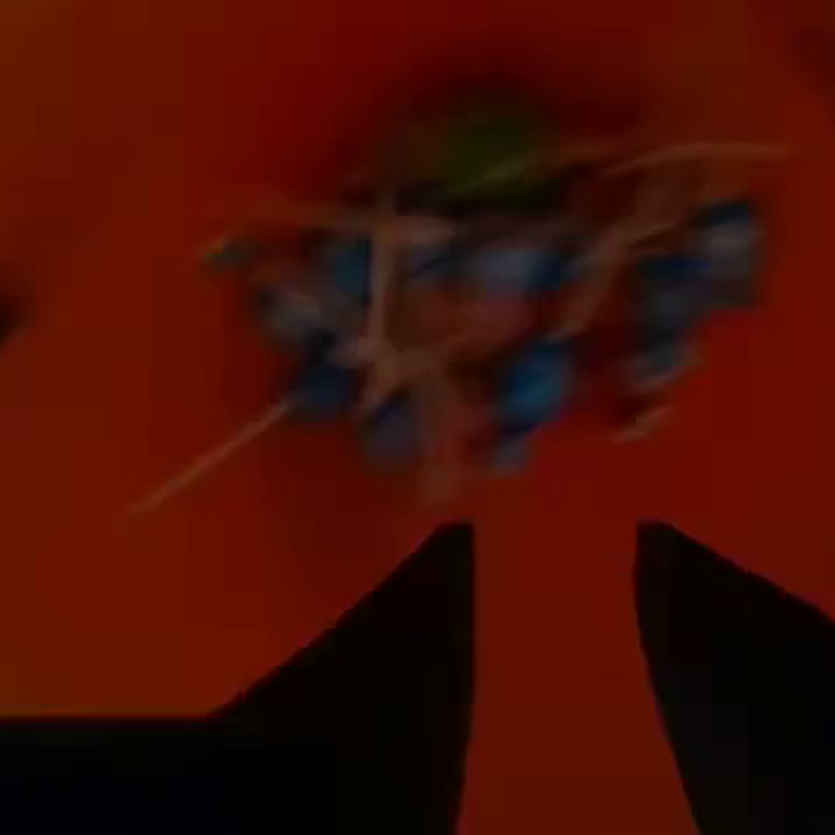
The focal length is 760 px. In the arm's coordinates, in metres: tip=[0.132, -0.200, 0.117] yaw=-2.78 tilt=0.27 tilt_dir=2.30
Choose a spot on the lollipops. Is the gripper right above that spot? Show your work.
Lollipops: pixel (486, 296)
Going straight down, the gripper lands at: (496, 284)
Offset right in the image ≈ -0.001 m
Offset up in the image ≈ -0.004 m
Image right, in the arm's axes = (cos(yaw), sin(yaw)) = (cos(-2.78), sin(-2.78)) = (-0.935, -0.354)
Image up, in the arm's axes = (-sin(yaw), cos(yaw)) = (0.354, -0.935)
Move = offset right × image right + offset up × image up = -0.001 × (-0.935, -0.354) + (-0.004) × (0.354, -0.935) = (0.000, 0.004) m
New position = tip + move = (0.132, -0.200) + (0.000, 0.004) = (0.132, -0.196) m
Distance to move = √(0.000² + 0.004²) = 0.004 m
Lined up (within 0.02 m)? 0.004 < 0.02, so yes
